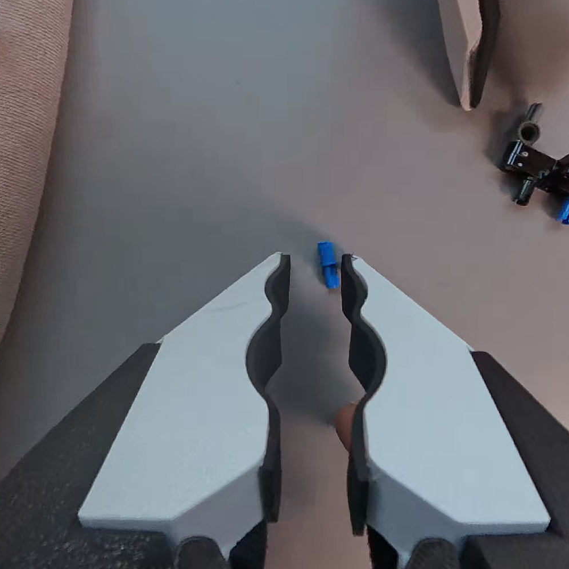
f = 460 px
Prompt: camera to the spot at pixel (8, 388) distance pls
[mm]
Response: 161 millimeters.

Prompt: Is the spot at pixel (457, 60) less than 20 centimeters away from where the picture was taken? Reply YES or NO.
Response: YES.

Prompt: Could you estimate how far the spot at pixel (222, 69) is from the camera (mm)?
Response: 162 millimeters.

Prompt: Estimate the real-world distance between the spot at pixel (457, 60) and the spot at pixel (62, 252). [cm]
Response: 14.3 centimeters.

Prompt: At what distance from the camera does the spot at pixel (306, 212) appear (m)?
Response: 0.157 meters.

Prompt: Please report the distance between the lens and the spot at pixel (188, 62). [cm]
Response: 16.3 centimeters.

